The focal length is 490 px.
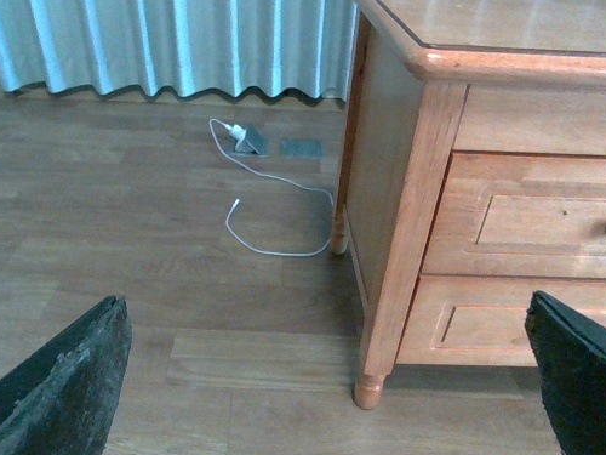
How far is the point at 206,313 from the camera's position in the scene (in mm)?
846

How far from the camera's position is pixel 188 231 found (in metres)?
1.04

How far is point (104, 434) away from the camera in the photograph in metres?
0.09

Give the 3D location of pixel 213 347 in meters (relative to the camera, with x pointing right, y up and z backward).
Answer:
(-0.146, -0.196, -0.785)

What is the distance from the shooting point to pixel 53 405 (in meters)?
0.07

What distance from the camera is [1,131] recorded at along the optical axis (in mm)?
1375

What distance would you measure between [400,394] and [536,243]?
0.33 metres

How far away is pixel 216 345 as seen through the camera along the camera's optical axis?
0.79 metres

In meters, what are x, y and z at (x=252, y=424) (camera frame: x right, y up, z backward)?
(-0.071, -0.275, -0.676)

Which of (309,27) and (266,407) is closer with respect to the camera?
(266,407)

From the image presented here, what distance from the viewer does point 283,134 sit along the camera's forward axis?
4.934ft

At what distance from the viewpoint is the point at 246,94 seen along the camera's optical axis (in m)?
1.75

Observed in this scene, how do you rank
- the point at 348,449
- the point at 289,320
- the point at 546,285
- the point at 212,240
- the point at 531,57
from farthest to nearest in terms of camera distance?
the point at 212,240 → the point at 289,320 → the point at 348,449 → the point at 546,285 → the point at 531,57

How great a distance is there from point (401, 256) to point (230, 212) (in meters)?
0.66

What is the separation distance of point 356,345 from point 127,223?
0.57m

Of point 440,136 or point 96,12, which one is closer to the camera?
point 440,136

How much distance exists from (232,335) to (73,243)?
425 millimetres

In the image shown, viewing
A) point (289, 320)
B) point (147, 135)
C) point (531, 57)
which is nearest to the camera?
point (531, 57)

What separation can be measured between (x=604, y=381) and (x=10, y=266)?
103.6cm

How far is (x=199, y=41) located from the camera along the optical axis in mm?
1579

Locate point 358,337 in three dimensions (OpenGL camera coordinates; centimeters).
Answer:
(9.2, -18.6, -82.5)

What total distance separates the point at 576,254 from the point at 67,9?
157.6cm

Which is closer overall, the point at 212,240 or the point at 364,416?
the point at 364,416
